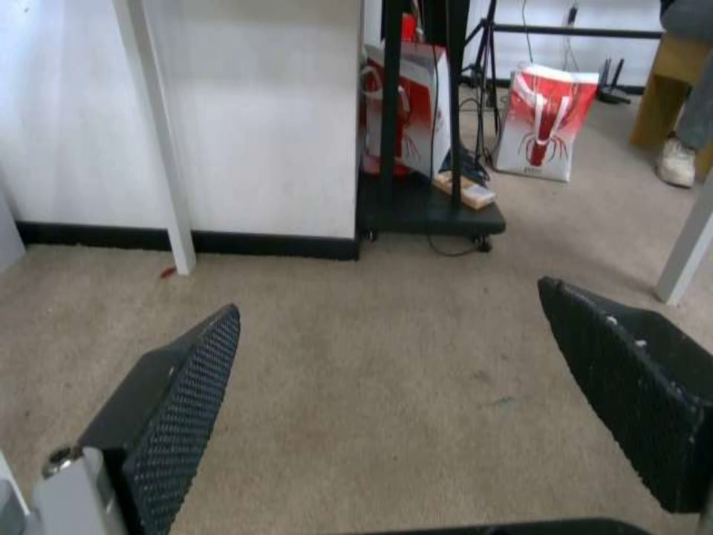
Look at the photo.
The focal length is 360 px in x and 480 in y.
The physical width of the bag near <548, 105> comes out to 27.3 centimeters.
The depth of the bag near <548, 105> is 135.2 centimeters.
